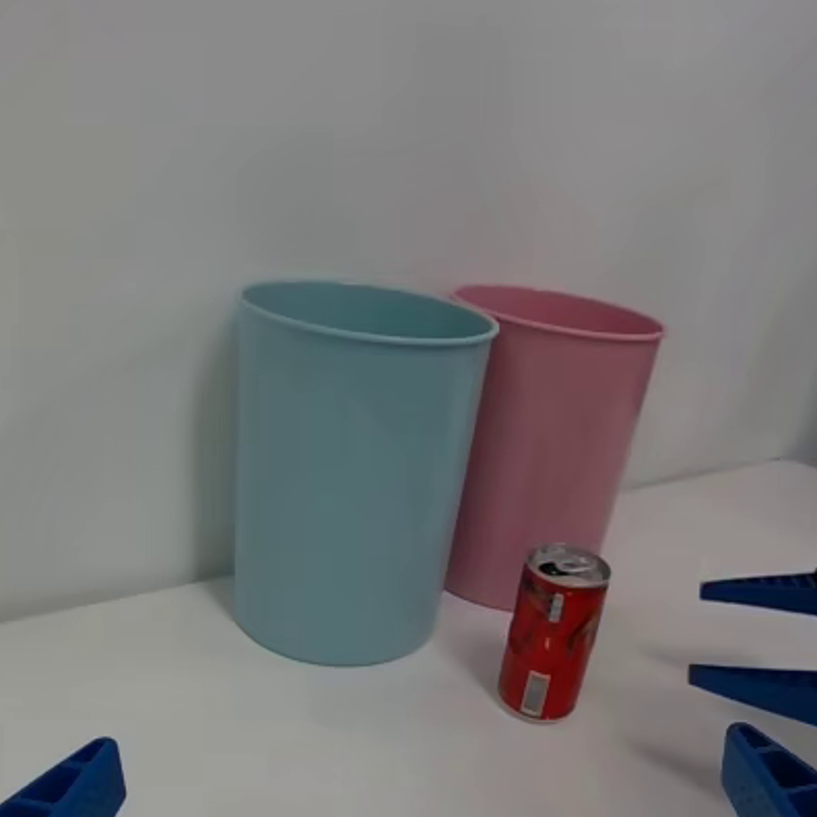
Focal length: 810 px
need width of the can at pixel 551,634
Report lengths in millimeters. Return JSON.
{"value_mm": 50}

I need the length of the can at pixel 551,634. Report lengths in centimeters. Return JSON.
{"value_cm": 10.7}

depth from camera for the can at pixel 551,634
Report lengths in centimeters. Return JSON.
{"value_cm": 47.3}

